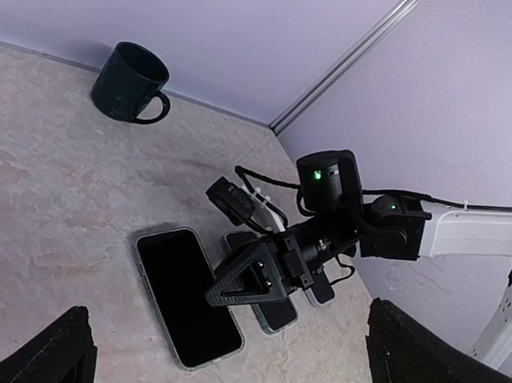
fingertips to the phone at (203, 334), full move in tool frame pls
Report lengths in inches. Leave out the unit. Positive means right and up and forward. -1.0, -8.0, 5.3
